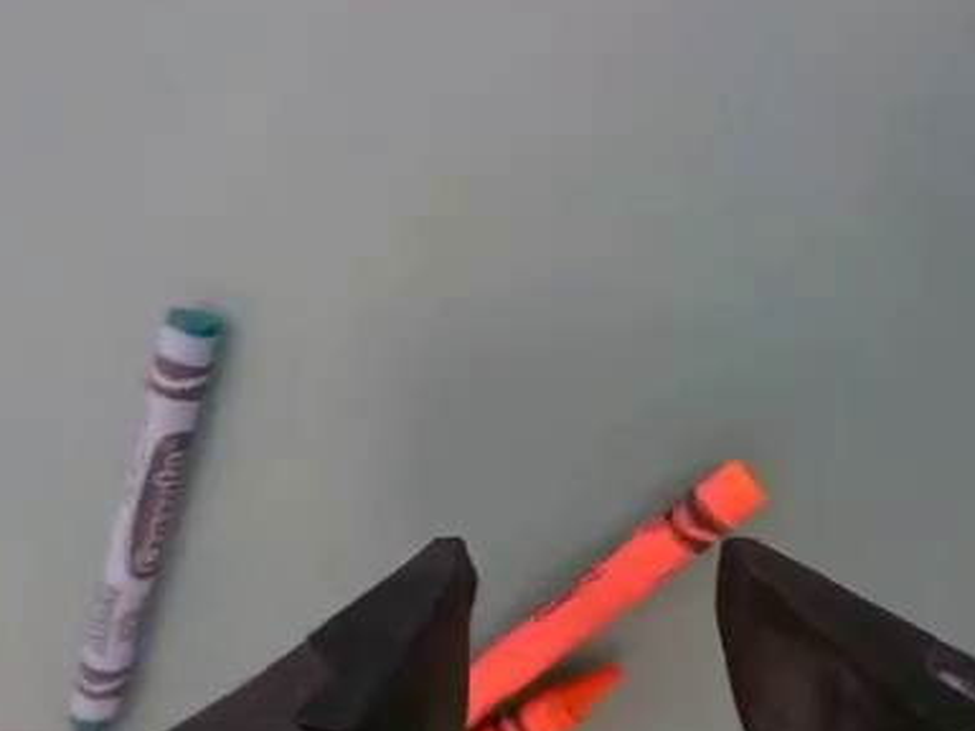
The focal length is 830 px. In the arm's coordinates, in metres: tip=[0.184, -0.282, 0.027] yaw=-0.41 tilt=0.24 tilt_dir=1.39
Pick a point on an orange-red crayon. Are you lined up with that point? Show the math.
Orange-red crayon: pixel (699, 519)
Where the gripper would land: (587, 530)
Offset right in the image ≈ 0.017 m
Offset up in the image ≈ 0.003 m
Image right, in the arm's axes = (cos(yaw), sin(yaw)) = (cos(-0.41), sin(-0.41)) = (0.917, -0.399)
Image up, in the arm's axes = (-sin(yaw), cos(yaw)) = (0.399, 0.917)
Move = offset right · image right + offset up · image up = 0.017 · (0.917, -0.399) + 0.003 · (0.399, 0.917) = (0.017, -0.004) m
New position = tip + move = (0.184, -0.282) + (0.017, -0.004) = (0.201, -0.286) m
Length of the move = √(0.017² + (-0.004)²) = 0.017 m
Lined up (within 0.02 m)? 0.017 < 0.02, so yes
